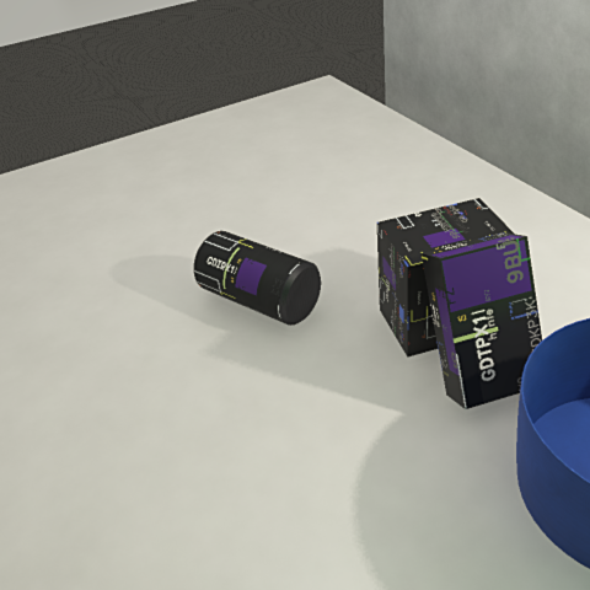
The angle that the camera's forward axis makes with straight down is 51 deg.
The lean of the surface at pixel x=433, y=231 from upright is 90 deg.
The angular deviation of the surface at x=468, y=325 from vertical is 28 deg.
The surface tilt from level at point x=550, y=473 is 88 deg.
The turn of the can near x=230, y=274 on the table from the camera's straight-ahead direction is 48 deg.
